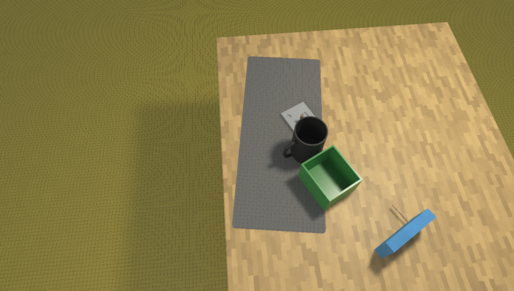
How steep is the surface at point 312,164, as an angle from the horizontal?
Around 89 deg.
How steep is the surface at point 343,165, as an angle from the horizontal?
Around 90 deg.
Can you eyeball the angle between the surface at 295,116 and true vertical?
Around 90 deg.
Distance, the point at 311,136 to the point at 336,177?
Around 13.2 cm.
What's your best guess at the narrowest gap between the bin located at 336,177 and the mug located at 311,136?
Around 0.8 cm.
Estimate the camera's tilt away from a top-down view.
Around 27 deg.
